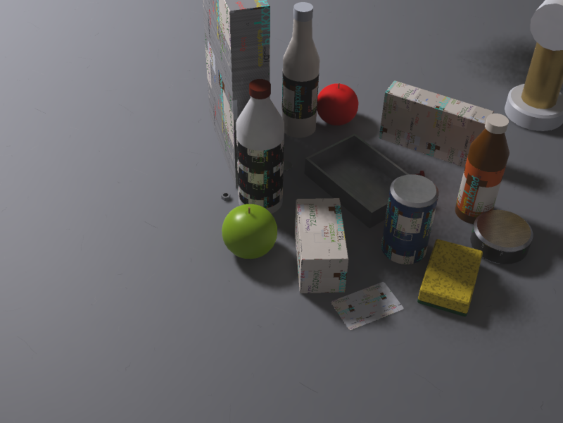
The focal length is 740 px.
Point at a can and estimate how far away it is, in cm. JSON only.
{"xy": [501, 236], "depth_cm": 107.0}
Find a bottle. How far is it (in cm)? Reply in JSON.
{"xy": [260, 149], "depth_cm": 105.3}
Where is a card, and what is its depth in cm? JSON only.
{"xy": [367, 305], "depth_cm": 101.9}
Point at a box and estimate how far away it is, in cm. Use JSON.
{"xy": [234, 63], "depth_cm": 102.7}
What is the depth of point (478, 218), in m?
1.096
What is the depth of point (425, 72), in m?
1.432
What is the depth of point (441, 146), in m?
1.228
